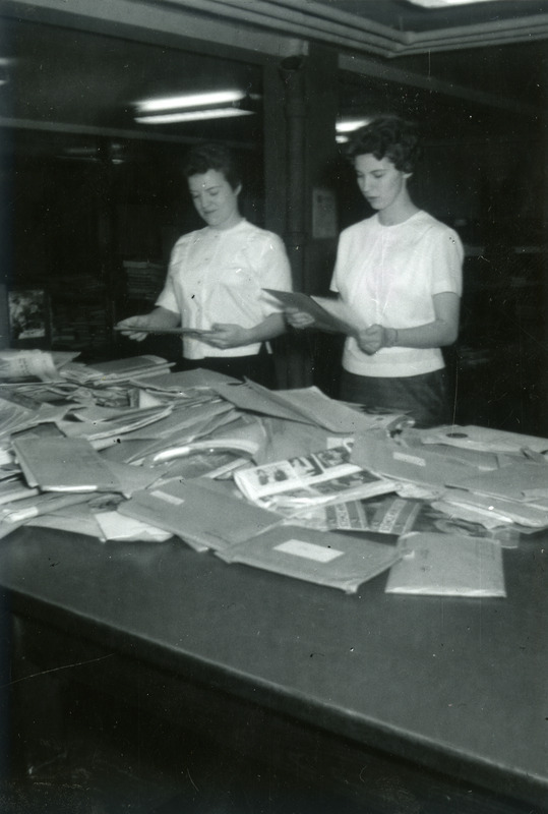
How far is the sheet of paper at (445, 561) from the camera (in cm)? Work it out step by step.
Edge pixels: (389, 570), (504, 575)
True size: about 16.8 cm
Apparent size = sqrt((504 - 389)^2 + (575 - 570)^2) = 115 px
Focal length: about 760 px
Distance from the camera = focal length * true size / apparent size = 760 * 16.8 / 115 = 111.0 cm
